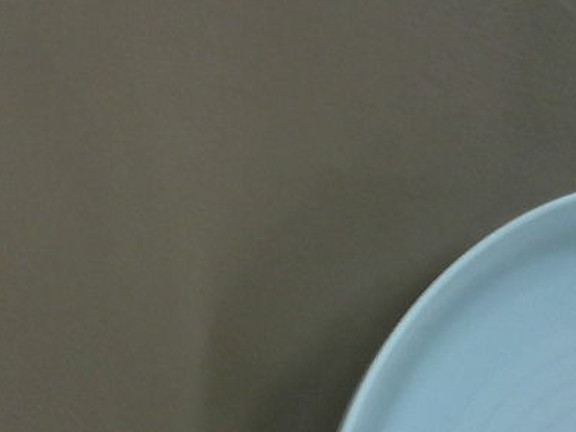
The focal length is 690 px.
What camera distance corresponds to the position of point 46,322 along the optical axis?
0.16 meters

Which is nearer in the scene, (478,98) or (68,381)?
(68,381)

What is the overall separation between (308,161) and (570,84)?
8.2cm

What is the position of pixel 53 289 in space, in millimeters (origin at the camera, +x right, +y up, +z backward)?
(-56, -17, -162)

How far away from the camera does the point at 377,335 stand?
18.5cm

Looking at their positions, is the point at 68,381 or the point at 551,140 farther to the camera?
the point at 551,140

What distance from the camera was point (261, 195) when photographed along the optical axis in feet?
0.58

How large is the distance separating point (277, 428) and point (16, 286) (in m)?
0.07

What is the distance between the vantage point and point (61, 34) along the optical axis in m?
0.16

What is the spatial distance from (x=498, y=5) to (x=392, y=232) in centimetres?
7.0

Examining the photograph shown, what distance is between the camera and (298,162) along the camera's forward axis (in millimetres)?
180

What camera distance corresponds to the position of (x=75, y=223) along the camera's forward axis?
164mm

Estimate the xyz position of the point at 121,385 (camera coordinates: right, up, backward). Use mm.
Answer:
(-40, -41, -166)

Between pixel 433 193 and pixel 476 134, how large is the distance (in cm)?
2.1

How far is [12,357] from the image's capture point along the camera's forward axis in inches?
6.27

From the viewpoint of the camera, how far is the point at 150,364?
0.17 m

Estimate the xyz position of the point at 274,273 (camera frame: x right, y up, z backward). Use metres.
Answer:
(-0.003, -0.015, -0.178)

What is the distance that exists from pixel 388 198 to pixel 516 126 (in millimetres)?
44

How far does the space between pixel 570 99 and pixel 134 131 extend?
123mm

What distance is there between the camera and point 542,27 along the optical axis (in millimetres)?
200
